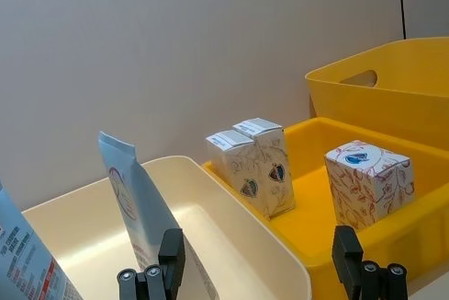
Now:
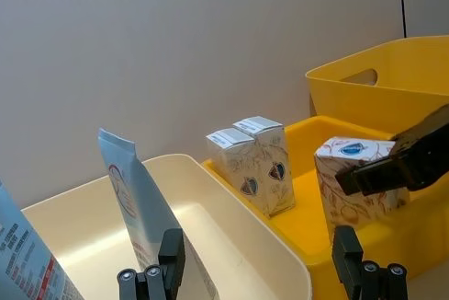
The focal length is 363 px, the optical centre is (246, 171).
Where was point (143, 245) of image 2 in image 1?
[143, 247]
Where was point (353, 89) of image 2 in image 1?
[352, 91]
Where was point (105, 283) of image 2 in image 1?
[105, 285]
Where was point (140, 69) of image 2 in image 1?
[140, 71]
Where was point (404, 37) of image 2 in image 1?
[403, 38]
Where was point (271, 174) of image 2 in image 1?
[271, 175]
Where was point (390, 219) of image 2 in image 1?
[390, 220]
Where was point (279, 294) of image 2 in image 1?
[278, 295]
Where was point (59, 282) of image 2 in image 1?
[60, 285]
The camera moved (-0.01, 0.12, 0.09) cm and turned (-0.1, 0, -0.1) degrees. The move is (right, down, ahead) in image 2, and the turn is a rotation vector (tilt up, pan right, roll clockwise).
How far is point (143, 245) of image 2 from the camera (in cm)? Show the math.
Same point in image 1: (143, 247)
Lens distortion: small
With the camera's turn undone = (143, 247) rotated by (0.1, 0, 0.1) degrees = (143, 246)
Parallax in y = 246 - 245 = 1 px, too small to triangulate
Depth by eye: about 23.7 cm
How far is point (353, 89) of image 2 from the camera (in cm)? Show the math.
Same point in image 1: (352, 91)
Lens distortion: small
With the camera's turn undone = (352, 91) rotated by (0.1, 0, 0.1) degrees = (352, 91)
Parallax in y = 91 - 89 = 2 px, too small to triangulate
Depth by eye: about 40.8 cm
